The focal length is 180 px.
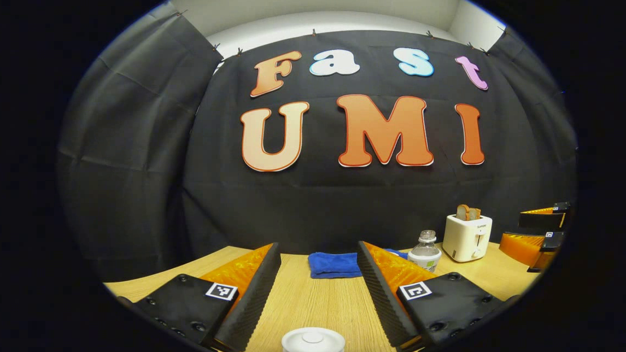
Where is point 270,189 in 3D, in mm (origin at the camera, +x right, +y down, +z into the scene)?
(-156, 56, 626)

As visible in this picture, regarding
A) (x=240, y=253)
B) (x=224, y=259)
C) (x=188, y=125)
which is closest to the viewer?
(x=224, y=259)

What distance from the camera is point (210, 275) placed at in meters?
0.080

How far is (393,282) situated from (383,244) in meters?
0.566

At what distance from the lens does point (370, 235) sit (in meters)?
0.563

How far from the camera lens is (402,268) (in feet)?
0.296

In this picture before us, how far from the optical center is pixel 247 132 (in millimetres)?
671

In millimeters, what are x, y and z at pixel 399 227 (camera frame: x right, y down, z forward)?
(307, 210, 548)

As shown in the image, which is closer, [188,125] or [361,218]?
[361,218]

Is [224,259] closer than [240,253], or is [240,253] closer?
[224,259]

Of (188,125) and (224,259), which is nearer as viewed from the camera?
(224,259)

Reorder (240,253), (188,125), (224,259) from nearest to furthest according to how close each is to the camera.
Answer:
(224,259)
(240,253)
(188,125)

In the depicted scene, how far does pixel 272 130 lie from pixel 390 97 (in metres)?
0.491

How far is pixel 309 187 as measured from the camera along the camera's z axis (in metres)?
0.599

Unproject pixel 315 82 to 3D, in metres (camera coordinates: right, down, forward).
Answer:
(0.009, -0.449, 0.642)

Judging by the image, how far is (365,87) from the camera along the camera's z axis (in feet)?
1.952

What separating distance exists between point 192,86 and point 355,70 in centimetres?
83.9

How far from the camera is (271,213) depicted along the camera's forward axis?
0.621 m

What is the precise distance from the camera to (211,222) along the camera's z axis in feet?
2.186

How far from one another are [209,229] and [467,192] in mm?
1103

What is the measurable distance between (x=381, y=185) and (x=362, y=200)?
8.9 centimetres

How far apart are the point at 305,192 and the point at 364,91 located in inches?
19.49

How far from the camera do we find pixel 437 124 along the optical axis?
53.5cm
